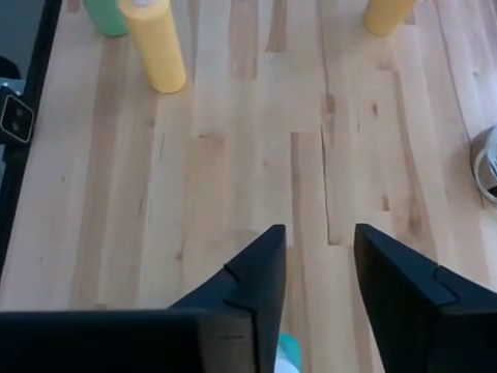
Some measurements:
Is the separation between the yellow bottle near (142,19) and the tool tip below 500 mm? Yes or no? yes
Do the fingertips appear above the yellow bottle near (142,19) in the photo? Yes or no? no
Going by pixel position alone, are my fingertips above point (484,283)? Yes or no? yes
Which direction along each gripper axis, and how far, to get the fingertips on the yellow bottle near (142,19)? left by 161 mm, up by 92 mm, forward by 267 mm
